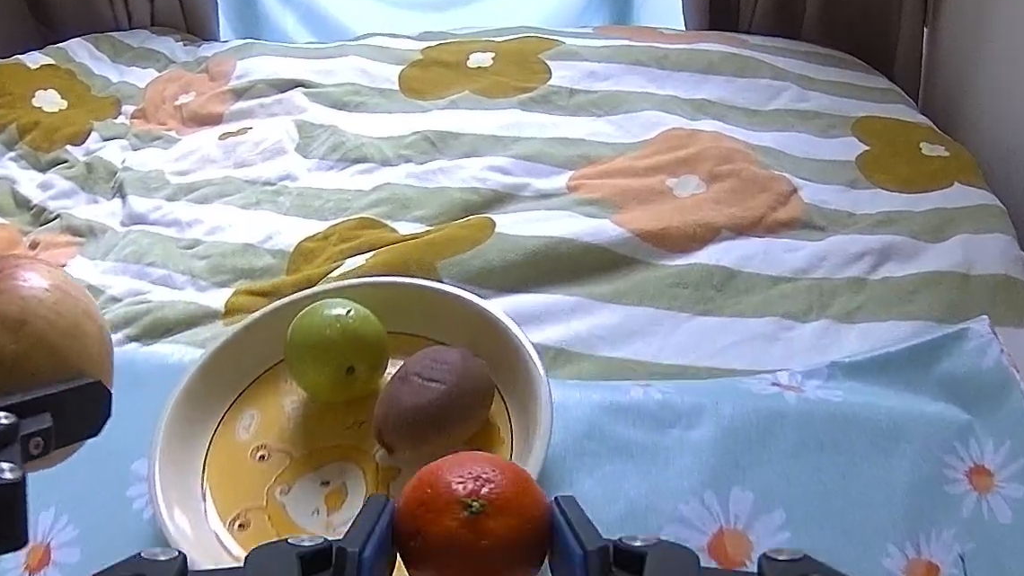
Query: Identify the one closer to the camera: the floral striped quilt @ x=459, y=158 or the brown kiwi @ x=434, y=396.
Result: The brown kiwi
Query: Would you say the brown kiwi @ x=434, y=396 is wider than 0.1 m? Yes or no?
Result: No
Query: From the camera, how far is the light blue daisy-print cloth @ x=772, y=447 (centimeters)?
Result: Around 31.1 cm
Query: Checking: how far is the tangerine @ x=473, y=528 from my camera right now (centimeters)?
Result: Around 12.1 cm
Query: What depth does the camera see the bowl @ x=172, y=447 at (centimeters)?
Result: Around 32.1 cm
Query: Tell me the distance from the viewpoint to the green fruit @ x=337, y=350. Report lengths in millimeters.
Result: Around 332 mm
